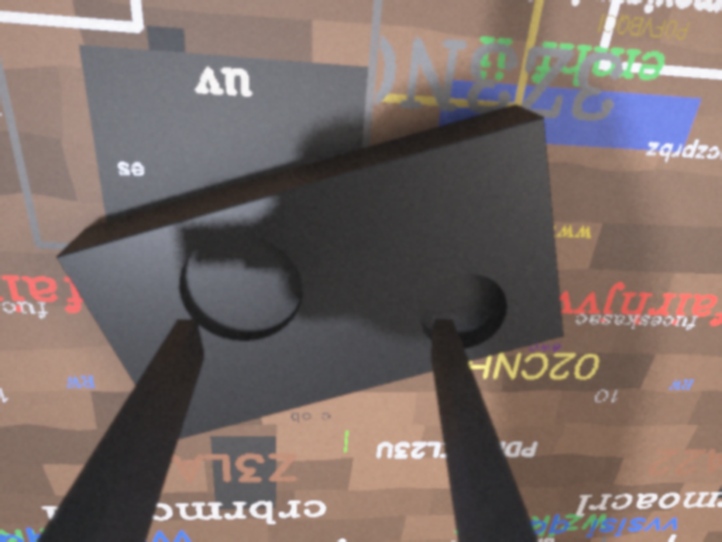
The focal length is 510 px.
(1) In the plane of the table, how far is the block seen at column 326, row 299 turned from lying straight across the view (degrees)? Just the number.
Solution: 15
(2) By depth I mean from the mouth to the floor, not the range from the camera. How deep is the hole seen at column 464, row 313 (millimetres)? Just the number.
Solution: 9
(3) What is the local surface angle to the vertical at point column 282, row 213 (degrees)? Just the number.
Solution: 90
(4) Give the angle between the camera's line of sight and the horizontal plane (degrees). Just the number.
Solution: 63
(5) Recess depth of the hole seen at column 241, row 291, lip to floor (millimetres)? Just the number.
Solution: 5
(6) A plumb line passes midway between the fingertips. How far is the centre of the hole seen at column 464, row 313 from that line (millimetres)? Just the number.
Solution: 50
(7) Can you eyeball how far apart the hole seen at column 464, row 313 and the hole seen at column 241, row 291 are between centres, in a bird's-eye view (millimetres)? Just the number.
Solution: 70
